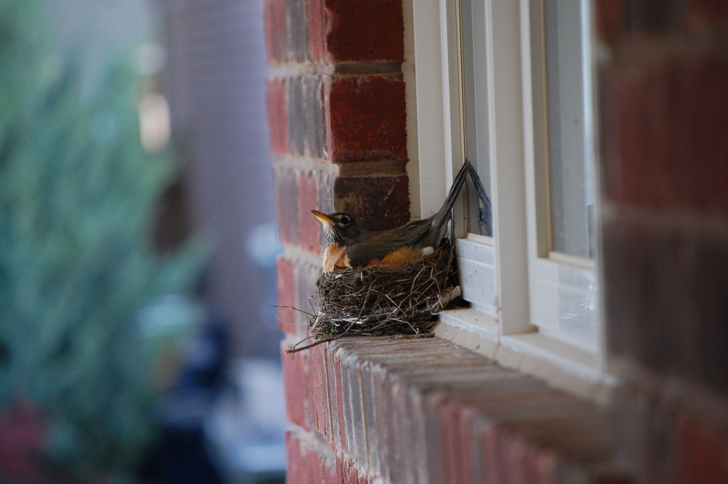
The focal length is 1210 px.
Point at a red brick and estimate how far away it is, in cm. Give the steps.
Location: (366, 118)
Endpoints: (363, 75), (370, 160)
Apparent size = √((370 - 363)² + (160 - 75)²) = 85 px
Actual size ≈ 8.5 cm
Distance from the camera = focal length · actual size / apparent size = 1210 · 8.5 / 85 = 121.0 cm
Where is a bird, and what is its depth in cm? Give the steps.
Location: (389, 240)
Endpoints: (324, 256), (488, 201)
Apparent size = √((488 - 324)² + (256 - 201)²) = 173 px
Actual size ≈ 18.0 cm
Distance from the camera = focal length · actual size / apparent size = 1210 · 18.0 / 173 = 125.9 cm
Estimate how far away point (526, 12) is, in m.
1.032
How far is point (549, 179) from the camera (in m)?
1.041
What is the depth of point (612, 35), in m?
0.760
